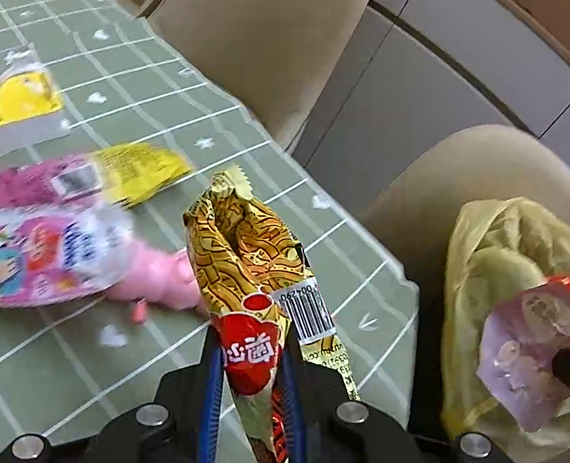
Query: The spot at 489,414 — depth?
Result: The camera is 10.3 inches from the spot at 489,414.
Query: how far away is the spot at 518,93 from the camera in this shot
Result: Depth: 28.8 inches.
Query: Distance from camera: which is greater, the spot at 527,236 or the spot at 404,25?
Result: The spot at 404,25 is more distant.
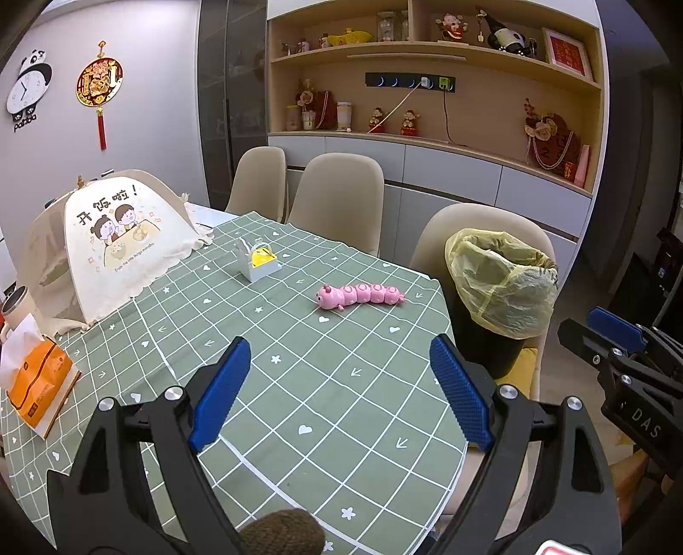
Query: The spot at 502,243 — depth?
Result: The camera is 20.7 inches from the spot at 502,243.
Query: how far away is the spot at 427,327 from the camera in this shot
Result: Depth: 15.0 inches.
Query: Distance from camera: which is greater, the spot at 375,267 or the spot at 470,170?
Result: The spot at 470,170 is more distant.
